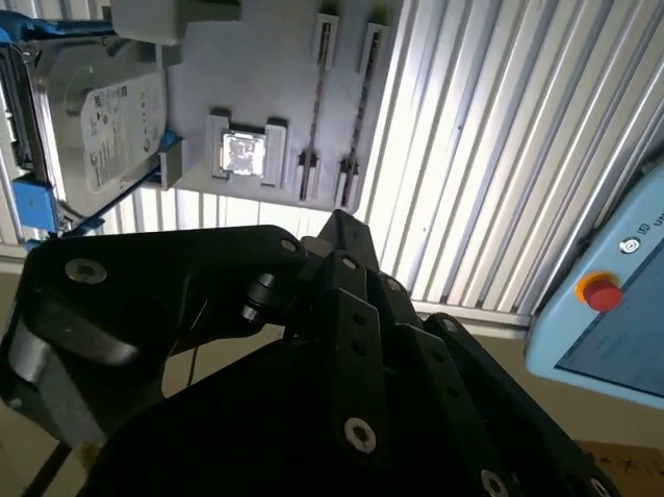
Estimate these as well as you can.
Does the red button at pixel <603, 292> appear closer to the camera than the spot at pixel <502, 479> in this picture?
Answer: no
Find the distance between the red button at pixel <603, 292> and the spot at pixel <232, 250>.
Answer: 38.1 cm
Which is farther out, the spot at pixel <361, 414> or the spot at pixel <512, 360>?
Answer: the spot at pixel <512, 360>
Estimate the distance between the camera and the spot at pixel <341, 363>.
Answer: 7.6 cm
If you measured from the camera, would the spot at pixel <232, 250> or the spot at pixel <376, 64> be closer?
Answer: the spot at pixel <232, 250>
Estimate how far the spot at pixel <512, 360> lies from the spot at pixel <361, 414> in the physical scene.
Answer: 46.9 cm
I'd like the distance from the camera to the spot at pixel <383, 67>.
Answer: 31.6 cm
